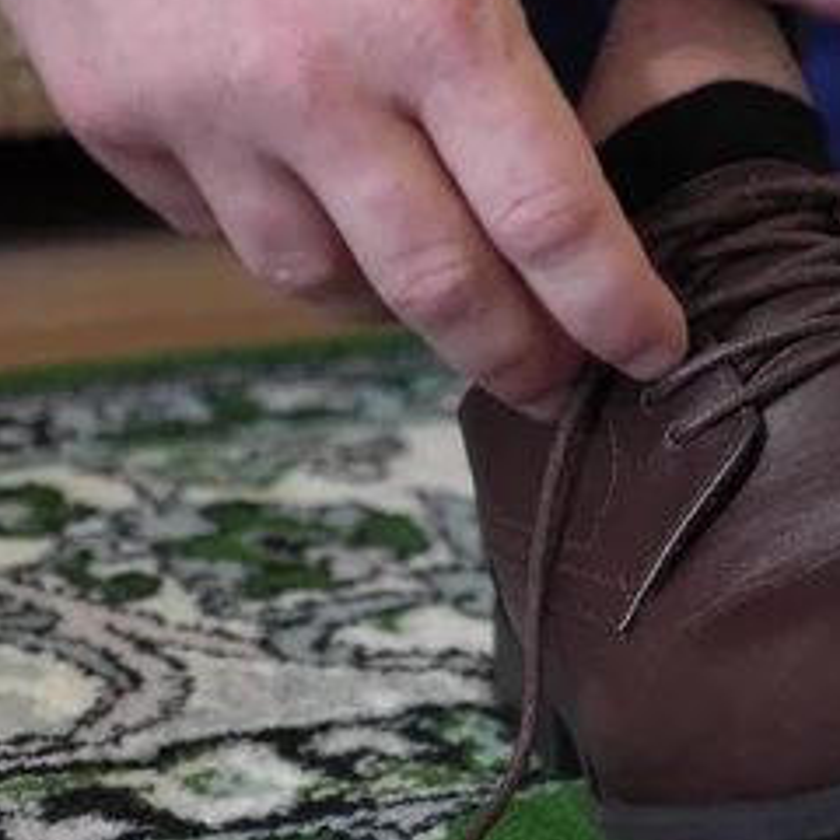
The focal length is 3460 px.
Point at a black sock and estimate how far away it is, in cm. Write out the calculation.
Pixel: (708, 141)
Endpoints: (600, 162), (820, 117)
Apparent size = √((820 - 600)² + (162 - 117)²) = 225 px
Actual size ≈ 5.2 cm
Depth = focal length × actual size / apparent size = 3460 × 5.2 / 225 = 80.0 cm
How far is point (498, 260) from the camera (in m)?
0.738
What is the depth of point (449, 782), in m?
0.829
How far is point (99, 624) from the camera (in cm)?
91.9
